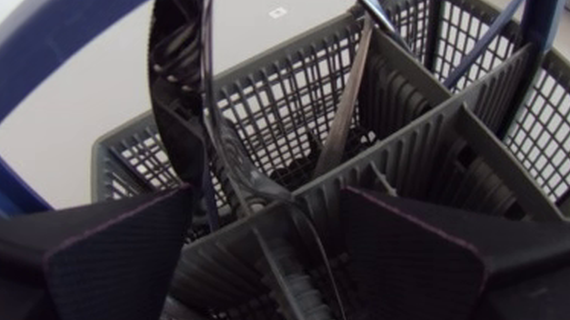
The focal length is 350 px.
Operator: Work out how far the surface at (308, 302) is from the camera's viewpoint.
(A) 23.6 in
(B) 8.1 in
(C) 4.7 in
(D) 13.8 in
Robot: (C)
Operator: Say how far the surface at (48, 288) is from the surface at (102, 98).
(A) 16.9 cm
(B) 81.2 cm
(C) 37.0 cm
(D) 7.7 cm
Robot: (C)
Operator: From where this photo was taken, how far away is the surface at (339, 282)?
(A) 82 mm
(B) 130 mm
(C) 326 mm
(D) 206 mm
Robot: (D)
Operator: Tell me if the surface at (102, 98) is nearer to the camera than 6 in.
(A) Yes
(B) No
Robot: (B)
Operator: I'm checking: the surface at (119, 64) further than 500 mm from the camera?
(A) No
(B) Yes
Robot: (A)
